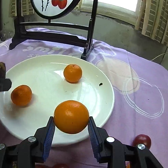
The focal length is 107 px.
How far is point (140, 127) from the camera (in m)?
0.185
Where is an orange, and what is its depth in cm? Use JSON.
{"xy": [71, 117], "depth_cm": 10.3}
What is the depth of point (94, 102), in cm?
22.0
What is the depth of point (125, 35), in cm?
76.9
